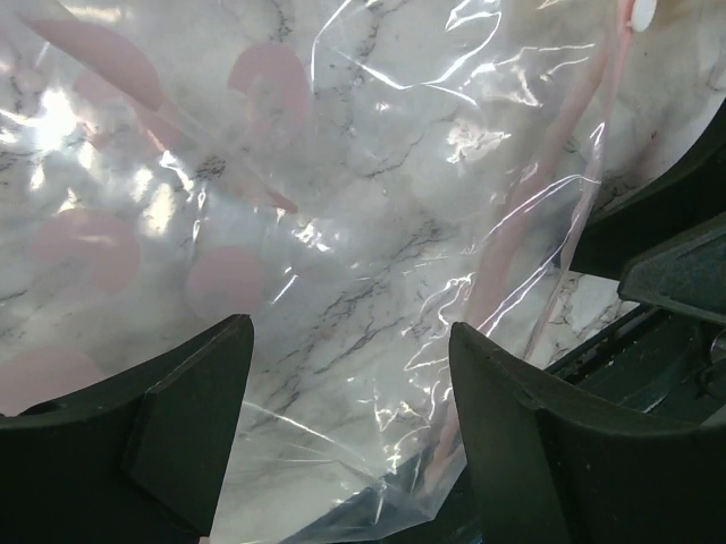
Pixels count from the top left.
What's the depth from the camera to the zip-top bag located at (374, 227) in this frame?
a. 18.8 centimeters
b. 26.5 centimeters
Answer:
a. 18.8 centimeters
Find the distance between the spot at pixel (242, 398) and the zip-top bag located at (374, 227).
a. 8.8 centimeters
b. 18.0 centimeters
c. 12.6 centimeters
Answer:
a. 8.8 centimeters
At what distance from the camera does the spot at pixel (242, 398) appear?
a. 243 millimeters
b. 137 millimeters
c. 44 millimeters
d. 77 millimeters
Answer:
b. 137 millimeters
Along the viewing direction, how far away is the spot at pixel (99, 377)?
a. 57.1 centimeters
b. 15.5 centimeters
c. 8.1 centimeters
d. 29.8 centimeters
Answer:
b. 15.5 centimeters
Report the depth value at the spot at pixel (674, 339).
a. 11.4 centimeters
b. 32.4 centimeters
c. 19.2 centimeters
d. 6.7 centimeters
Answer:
b. 32.4 centimeters
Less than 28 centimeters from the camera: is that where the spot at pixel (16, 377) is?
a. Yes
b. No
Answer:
a. Yes
